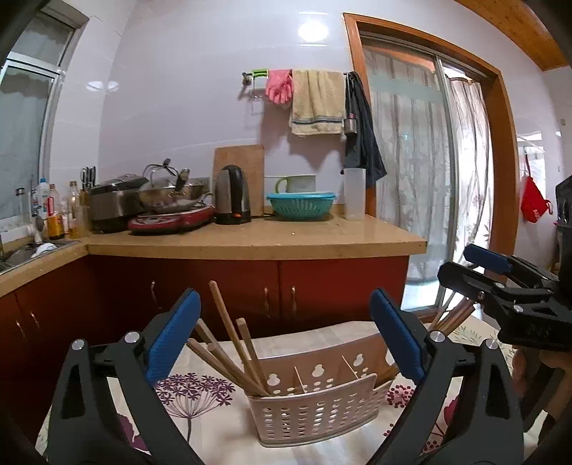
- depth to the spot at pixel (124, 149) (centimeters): 102.4
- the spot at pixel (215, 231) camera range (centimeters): 70.7
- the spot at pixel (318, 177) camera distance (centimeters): 104.9
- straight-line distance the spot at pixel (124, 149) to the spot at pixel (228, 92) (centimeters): 73.3
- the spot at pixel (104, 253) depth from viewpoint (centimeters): 55.4
